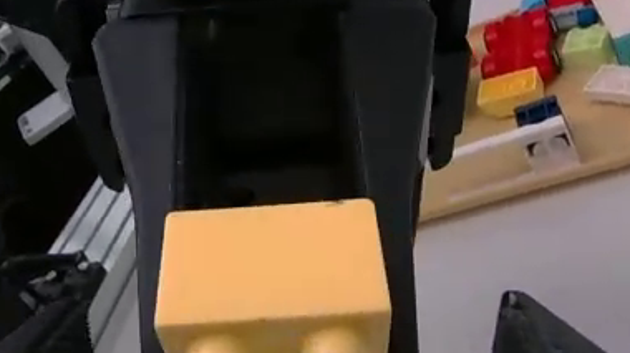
**To get to the dark blue block at (533, 113), must the small yellow plastic block at (274, 295) move right or left in the picture?**
right

**Would carrying the dark blue block at (533, 113) to the small yellow plastic block at (274, 295) move it farther from the camera or closer to the camera?**
closer

**From the dark blue block at (533, 113), which vertical direction in the image leads to the small yellow plastic block at (274, 295)? Say up or down.**
down

